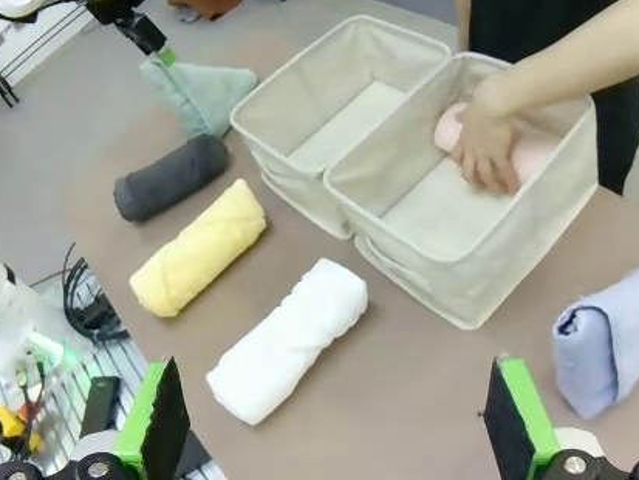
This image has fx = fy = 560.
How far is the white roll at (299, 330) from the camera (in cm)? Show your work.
Physical size ≈ 21.3 cm
Edge pixels: (225, 406), (355, 275)
Size in the image = √((355 - 225)² + (406 - 275)²) = 185 px
Depth = focal length · physical size / size in the image = 560 · 21.3 / 185 = 64.5 cm
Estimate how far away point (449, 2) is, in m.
2.554
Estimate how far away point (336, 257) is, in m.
0.766
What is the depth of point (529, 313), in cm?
62.4
